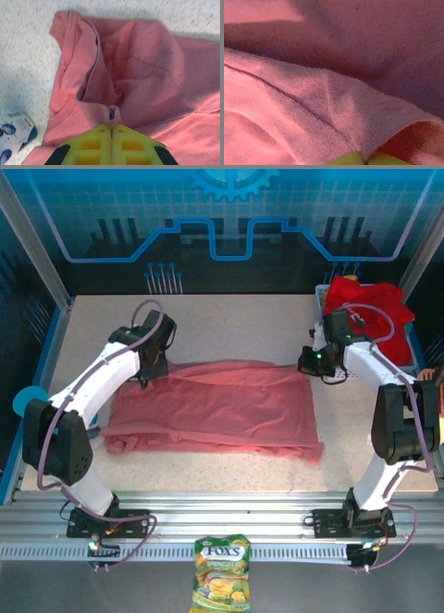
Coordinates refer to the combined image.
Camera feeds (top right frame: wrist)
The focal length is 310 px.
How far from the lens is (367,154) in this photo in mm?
89

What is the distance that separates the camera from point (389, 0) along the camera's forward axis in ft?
0.535

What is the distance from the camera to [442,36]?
15.3 centimetres

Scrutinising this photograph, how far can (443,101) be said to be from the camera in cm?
15.8

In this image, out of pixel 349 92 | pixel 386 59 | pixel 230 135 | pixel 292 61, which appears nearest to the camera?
pixel 349 92

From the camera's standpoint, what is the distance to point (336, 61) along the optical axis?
18.3 centimetres

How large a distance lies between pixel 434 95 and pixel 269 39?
0.343ft

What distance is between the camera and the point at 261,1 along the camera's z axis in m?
0.191

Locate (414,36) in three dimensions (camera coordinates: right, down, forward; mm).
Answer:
(43, -24, 160)

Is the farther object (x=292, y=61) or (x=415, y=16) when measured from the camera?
(x=292, y=61)

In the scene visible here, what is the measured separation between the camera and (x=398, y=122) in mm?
102

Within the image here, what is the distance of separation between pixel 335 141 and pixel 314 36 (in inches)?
2.52

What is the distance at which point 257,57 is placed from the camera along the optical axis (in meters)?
0.185

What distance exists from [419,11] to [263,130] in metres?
0.130

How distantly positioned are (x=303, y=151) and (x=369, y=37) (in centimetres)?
7.2

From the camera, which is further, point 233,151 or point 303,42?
point 233,151

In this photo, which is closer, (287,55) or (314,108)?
(314,108)

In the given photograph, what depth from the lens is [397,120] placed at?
0.104 metres

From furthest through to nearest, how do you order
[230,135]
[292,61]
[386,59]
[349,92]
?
[230,135] → [292,61] → [386,59] → [349,92]

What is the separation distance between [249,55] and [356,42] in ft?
0.208

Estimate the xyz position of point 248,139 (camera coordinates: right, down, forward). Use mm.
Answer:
(-59, 39, 226)

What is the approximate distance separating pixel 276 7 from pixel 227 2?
0.113 feet

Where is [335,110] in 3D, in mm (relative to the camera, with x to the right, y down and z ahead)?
(1, 13, 153)
